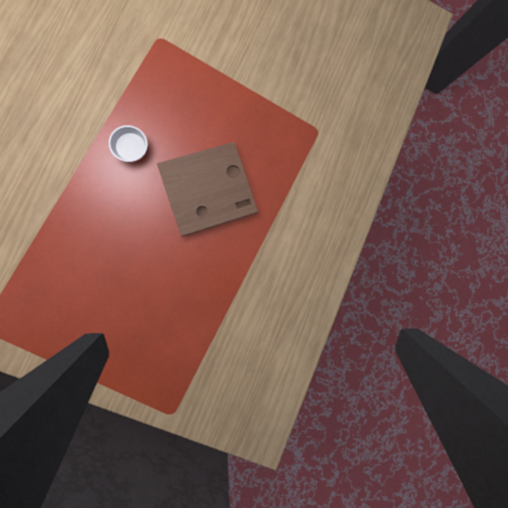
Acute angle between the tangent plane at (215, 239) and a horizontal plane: 0 deg
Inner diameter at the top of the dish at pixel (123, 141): 0.046 meters
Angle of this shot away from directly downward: 8 deg
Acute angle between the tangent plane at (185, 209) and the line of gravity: 90 deg
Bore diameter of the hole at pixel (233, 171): 0.019 meters
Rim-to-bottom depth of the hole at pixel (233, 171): 0.006 meters
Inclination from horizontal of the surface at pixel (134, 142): 0 deg
